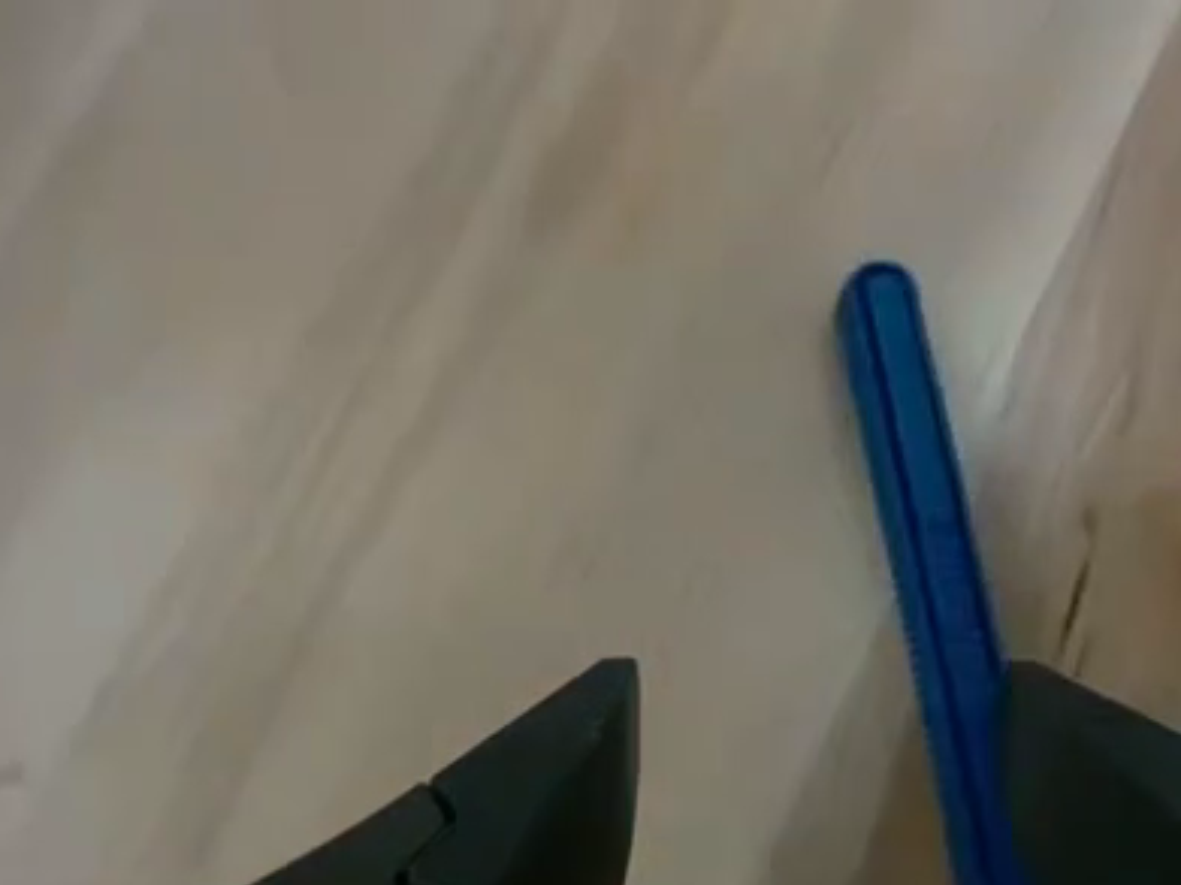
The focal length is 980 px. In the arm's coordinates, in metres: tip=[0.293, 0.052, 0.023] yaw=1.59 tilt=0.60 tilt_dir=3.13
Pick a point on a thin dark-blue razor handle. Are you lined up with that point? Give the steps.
Thin dark-blue razor handle: at (943, 605)
Going straight down, the gripper lands at: (806, 731)
Offset right in the image ≈ 0.016 m
Offset up in the image ≈ 0.014 m
Image right, in the arm's axes = (cos(yaw), sin(yaw)) = (cos(1.59), sin(1.59)) = (-0.019, 1.000)
Image up, in the arm's axes = (-sin(yaw), cos(yaw)) = (-1.000, -0.019)
Move = offset right · image right + offset up · image up = 0.016 · (-0.019, 1.000) + 0.014 · (-1.000, -0.019) = (-0.014, 0.016) m
New position = tip + move = (0.293, 0.052) + (-0.014, 0.016) = (0.279, 0.068) m
Length of the move = √((-0.014)² + 0.016²) = 0.021 m
Lined up (within 0.02 m)? 0.021 ≥ 0.02, so no
